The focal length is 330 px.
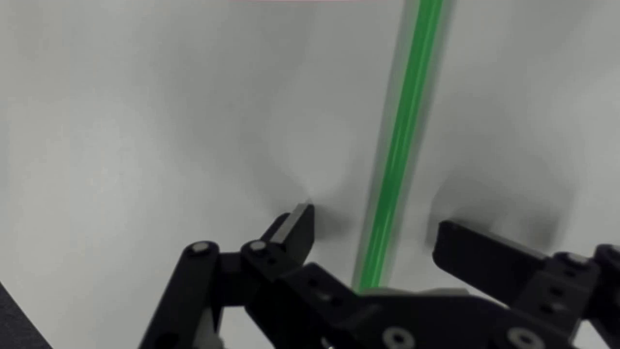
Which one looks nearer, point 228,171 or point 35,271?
point 228,171

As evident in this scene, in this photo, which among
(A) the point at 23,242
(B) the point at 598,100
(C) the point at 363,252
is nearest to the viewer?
(B) the point at 598,100

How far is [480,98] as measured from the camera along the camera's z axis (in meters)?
0.123

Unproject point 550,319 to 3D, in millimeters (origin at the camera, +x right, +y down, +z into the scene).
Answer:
(58, 34, 79)

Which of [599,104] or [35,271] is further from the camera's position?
[35,271]

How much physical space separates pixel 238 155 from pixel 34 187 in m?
0.128

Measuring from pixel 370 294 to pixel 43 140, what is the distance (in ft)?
0.607

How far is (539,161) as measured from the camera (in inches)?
4.93

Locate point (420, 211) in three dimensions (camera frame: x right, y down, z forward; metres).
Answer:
(0.049, 0.016, 0.142)

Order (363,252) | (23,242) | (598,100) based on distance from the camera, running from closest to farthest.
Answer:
1. (598,100)
2. (363,252)
3. (23,242)

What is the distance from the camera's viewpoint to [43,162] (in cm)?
18.0

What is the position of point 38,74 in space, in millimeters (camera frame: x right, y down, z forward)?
(-131, -49, 163)

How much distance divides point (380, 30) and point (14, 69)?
17.8cm

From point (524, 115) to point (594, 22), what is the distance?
3.4 cm

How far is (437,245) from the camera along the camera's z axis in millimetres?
139

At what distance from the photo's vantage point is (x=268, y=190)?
6.08 inches

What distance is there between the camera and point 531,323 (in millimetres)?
74

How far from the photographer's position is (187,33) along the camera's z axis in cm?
14.0

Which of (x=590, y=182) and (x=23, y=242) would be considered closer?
(x=590, y=182)

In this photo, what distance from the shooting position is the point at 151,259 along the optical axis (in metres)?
0.184

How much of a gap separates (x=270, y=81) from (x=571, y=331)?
0.123 meters

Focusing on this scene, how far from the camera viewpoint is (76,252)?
196 mm

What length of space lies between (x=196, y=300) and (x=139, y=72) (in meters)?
0.111
